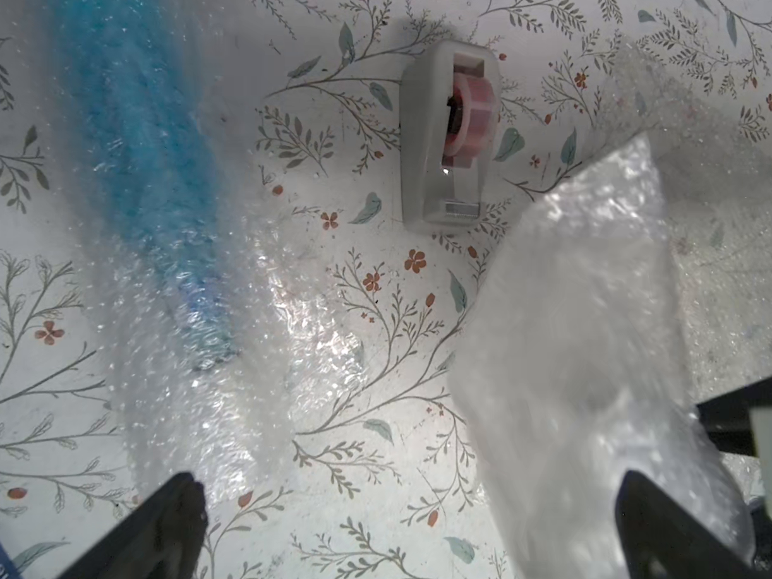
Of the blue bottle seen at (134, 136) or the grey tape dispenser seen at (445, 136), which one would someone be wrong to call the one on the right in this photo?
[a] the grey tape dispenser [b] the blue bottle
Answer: b
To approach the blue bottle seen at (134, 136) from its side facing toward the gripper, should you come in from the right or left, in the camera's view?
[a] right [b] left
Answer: a
